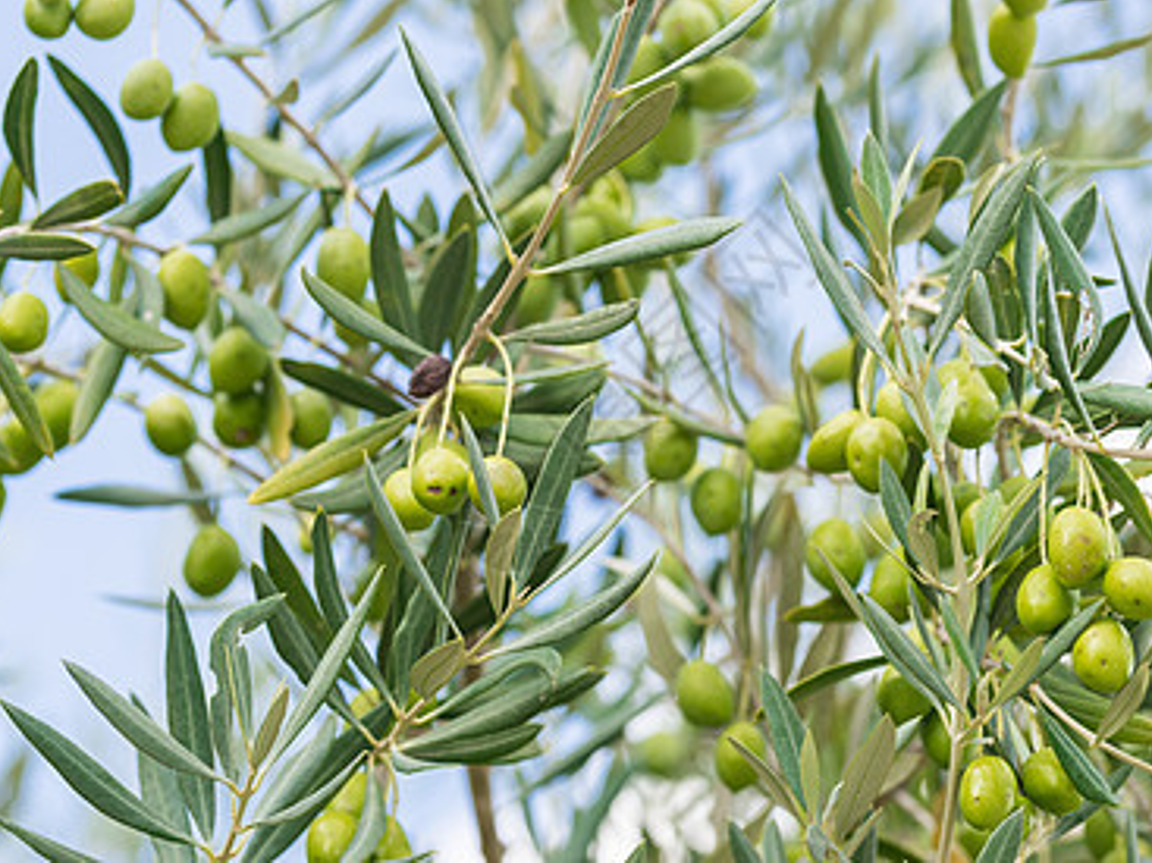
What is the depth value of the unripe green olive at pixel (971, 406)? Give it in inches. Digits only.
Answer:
23.0
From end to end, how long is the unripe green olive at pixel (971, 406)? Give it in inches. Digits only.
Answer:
0.8
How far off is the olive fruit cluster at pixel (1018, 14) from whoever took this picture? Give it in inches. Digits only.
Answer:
26.8
